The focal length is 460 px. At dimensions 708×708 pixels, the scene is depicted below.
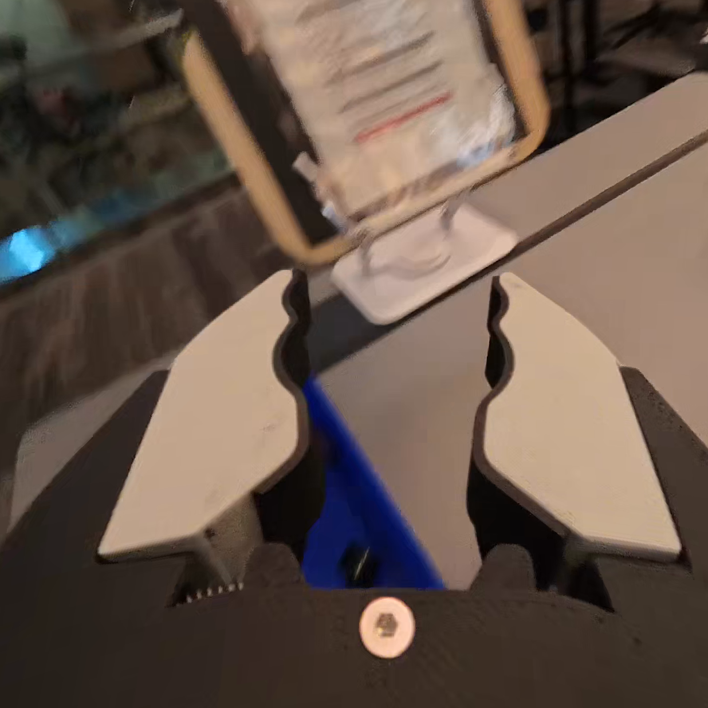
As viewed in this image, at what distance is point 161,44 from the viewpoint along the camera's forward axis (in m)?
4.91

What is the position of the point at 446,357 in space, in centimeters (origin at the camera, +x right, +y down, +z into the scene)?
(10.4, 0.1, 49.4)

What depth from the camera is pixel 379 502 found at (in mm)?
324

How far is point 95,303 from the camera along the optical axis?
7.761 ft

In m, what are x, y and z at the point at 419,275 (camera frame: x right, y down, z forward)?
(0.090, -0.108, 0.593)

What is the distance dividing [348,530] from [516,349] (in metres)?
0.35

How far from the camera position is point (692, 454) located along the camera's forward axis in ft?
0.23

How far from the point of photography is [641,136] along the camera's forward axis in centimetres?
65.4

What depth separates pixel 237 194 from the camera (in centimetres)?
276.5

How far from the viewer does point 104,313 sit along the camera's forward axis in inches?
89.56

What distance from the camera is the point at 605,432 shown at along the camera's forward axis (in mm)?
75

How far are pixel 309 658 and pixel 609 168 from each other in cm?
76.0

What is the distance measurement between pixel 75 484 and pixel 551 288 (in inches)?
20.63

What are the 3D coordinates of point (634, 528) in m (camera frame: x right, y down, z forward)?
(0.039, 0.024, 0.063)

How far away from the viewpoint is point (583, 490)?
6.8 centimetres
